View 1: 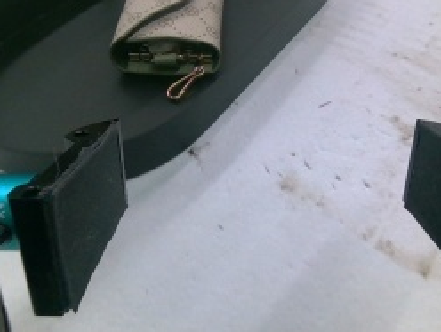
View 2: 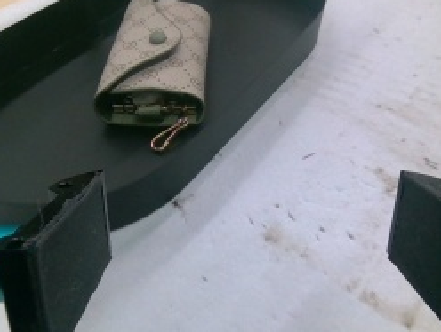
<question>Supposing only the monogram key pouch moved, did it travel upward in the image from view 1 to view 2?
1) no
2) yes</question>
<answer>1</answer>
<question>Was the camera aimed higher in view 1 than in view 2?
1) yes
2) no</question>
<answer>2</answer>
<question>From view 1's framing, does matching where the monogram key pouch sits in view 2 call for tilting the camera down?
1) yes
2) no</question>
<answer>2</answer>
